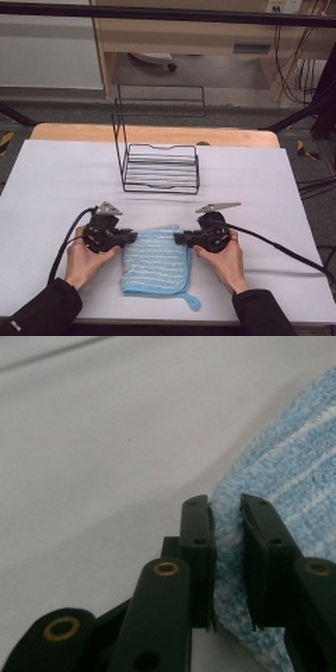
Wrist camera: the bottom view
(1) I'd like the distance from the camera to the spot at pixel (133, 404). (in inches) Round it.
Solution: 6 inches
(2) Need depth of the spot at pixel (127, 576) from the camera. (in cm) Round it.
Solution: 11 centimetres
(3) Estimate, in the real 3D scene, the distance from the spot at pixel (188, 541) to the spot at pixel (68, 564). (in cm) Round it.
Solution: 5 centimetres
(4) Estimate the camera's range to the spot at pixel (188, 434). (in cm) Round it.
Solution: 14 centimetres
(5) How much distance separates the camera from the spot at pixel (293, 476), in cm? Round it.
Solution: 10 centimetres
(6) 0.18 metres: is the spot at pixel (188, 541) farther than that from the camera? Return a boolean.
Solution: false
